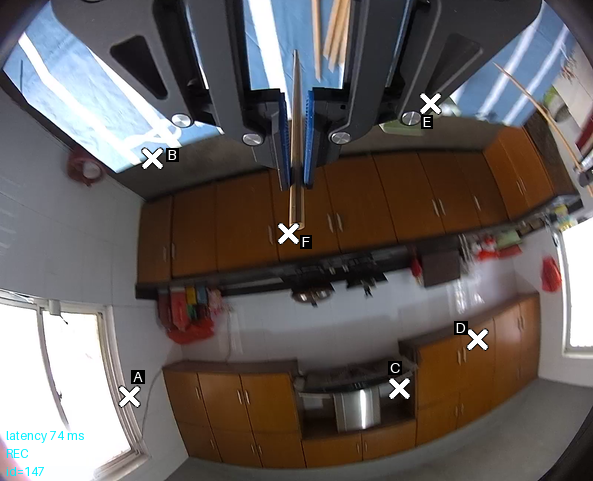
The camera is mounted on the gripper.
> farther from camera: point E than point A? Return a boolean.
False
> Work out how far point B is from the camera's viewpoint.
About 1.22 meters
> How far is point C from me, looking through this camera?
About 1.50 meters
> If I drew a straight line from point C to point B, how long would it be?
About 2.59 meters
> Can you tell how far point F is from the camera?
About 1.42 meters
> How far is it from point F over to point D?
About 1.71 meters
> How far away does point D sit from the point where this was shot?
About 1.26 meters
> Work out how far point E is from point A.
About 1.91 meters
